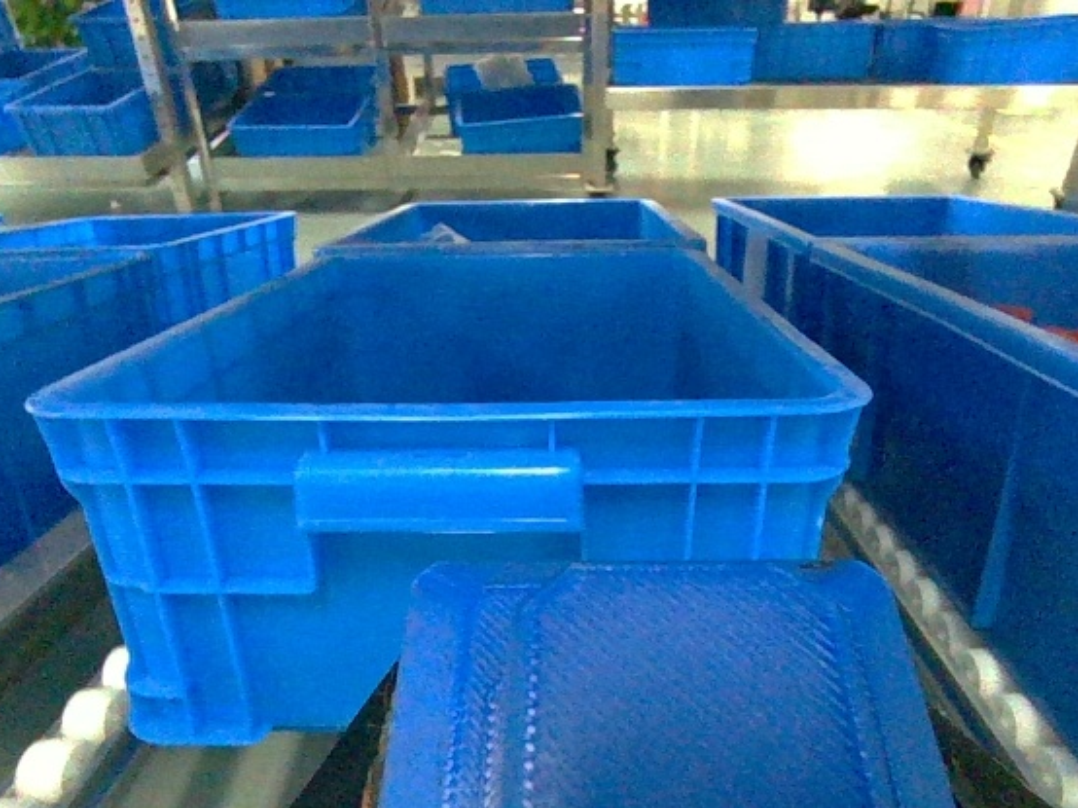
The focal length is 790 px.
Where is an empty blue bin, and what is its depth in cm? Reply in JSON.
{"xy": [446, 470], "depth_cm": 27.1}
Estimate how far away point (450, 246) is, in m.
0.68
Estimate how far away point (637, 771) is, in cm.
6.2
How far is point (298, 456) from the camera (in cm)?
28.1
